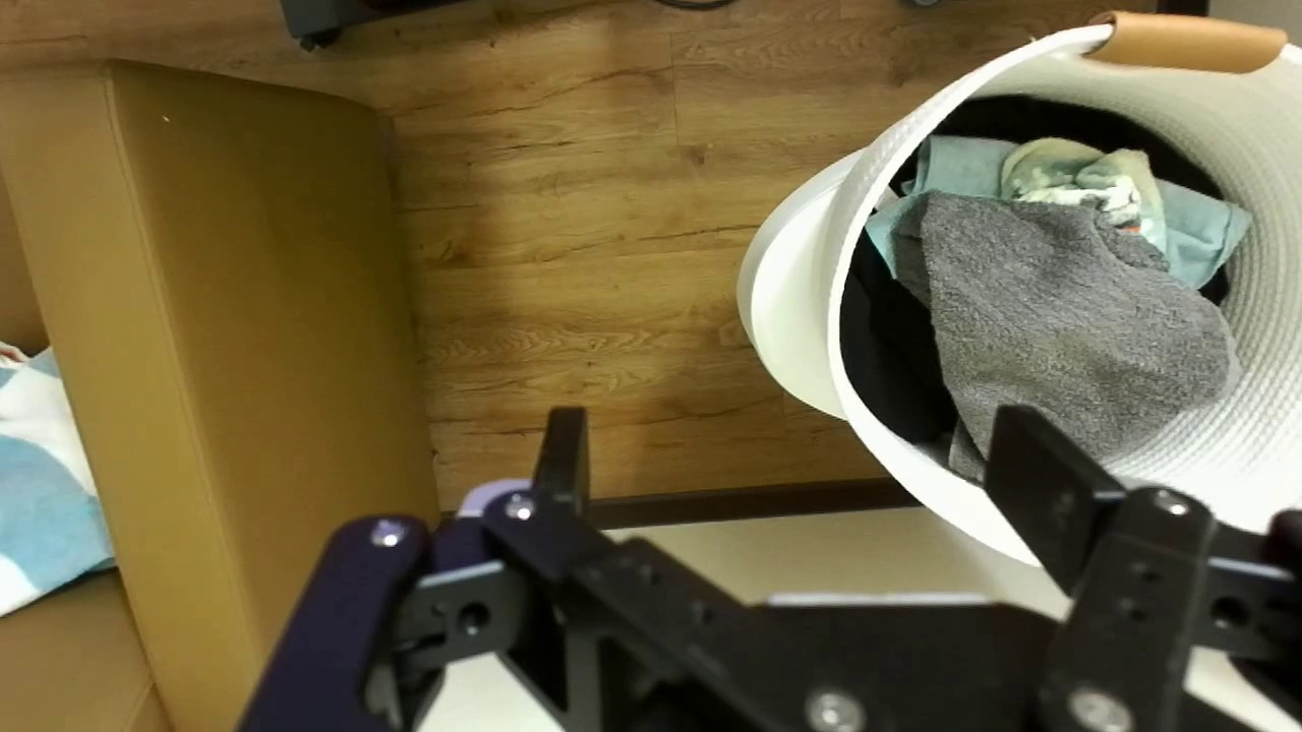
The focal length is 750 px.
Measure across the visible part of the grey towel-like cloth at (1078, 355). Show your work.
True span ≈ 22.4 cm
Edge pixels: (1037, 203), (1106, 457)
Apparent span = sqrt((1106 - 1037)^2 + (457 - 203)^2) = 263 px
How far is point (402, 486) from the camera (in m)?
1.171
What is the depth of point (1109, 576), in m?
0.093
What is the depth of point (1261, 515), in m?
0.587
